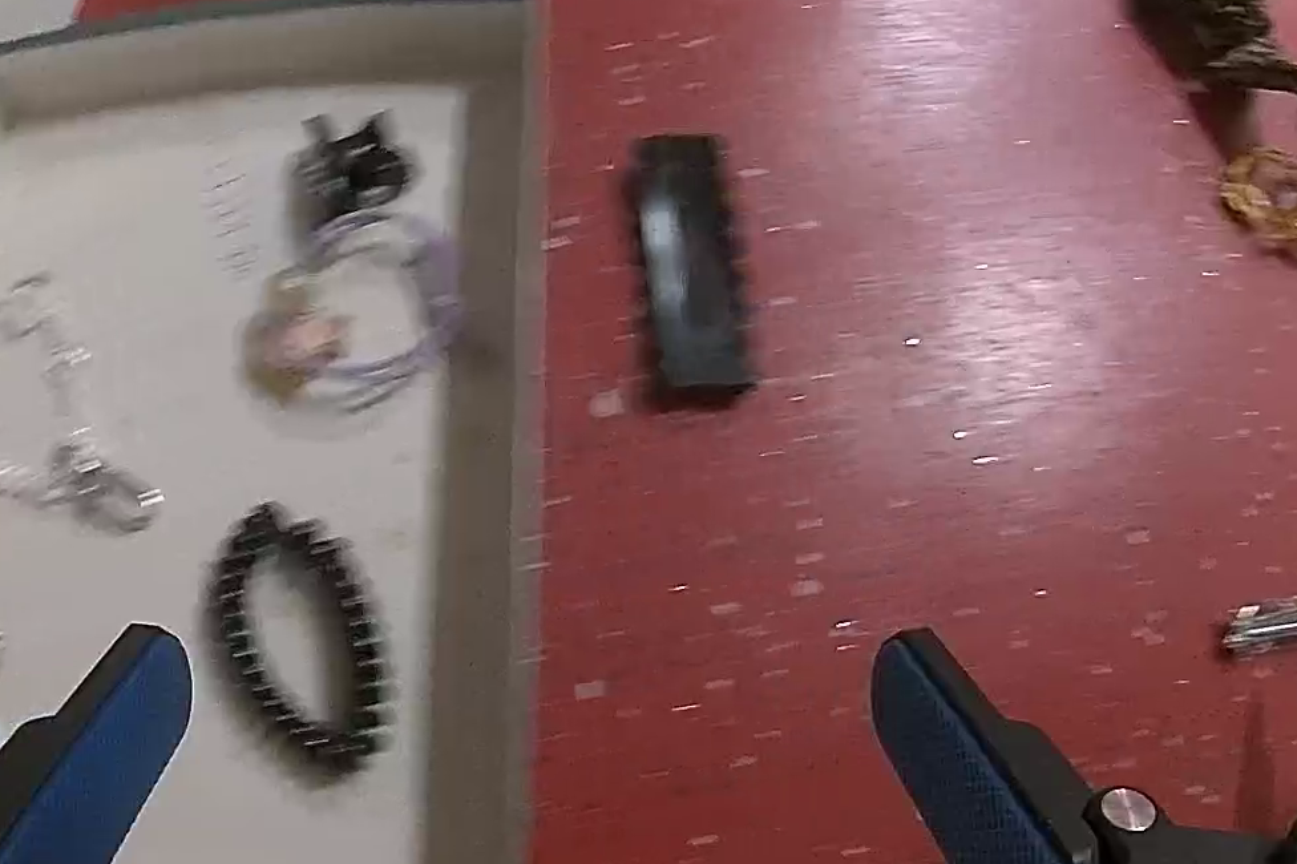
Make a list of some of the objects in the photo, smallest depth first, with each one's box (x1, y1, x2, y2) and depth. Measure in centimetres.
- black beaded bracelet: [207, 502, 387, 776], 17.1 cm
- black rectangular object: [630, 134, 756, 400], 22.3 cm

